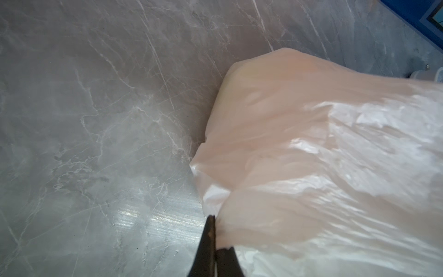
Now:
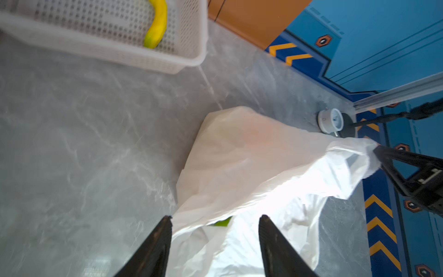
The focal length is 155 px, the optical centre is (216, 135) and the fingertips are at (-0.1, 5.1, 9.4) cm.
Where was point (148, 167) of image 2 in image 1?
[175, 120]
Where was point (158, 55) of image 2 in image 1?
out of view
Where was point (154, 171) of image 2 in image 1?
[182, 126]
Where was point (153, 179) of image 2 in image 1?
[180, 136]
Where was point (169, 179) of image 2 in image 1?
[198, 139]
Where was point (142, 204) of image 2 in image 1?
[166, 164]
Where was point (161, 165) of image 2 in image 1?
[191, 120]
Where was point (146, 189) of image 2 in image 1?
[171, 147]
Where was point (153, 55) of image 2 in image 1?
out of view
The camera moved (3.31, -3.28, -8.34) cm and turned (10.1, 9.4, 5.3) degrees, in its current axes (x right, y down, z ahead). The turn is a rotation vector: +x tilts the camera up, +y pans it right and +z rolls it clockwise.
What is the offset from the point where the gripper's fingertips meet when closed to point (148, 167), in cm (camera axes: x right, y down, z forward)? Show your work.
Same point in image 1: (175, 120)
Lens distortion: small, but non-square pixels can throw off triangulation
Depth ≈ 32.4 cm
Right of the camera ≈ -14.0 cm
Down from the camera ≈ 6.1 cm
Offset = (right, down, depth) − fingertips = (-14.0, 6.1, 32.4) − (-0.1, 5.1, 9.4) = (-13.9, 1.0, 23.0) cm
Would closing now pinch that exact spot? no
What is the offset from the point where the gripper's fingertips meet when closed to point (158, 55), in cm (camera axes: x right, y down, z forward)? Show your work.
Same point in image 1: out of view, so can't triangulate
Depth ≈ 26.8 cm
Right of the camera ≈ -9.9 cm
Down from the camera ≈ -13.0 cm
Offset = (right, down, depth) − fingertips = (-9.9, -13.0, 26.8) − (-0.1, 5.1, 9.4) = (-9.8, -18.1, 17.4) cm
Would closing now pinch that exact spot? no
